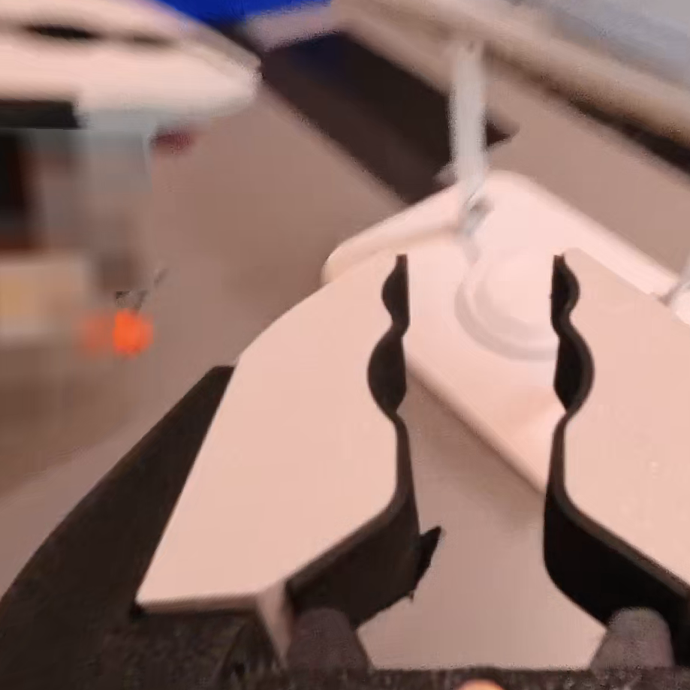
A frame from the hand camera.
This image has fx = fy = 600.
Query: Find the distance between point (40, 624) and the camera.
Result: 0.071 m.
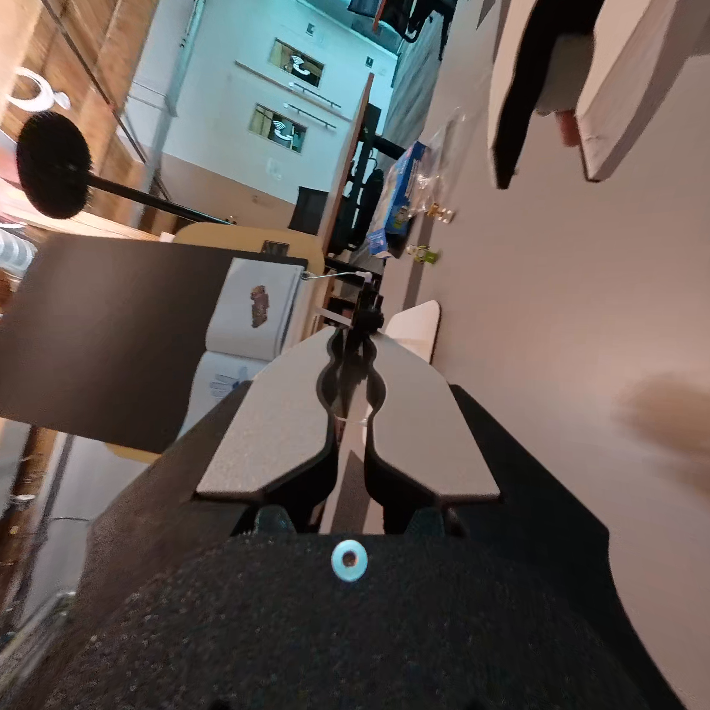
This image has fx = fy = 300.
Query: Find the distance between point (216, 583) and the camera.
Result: 0.046 m.
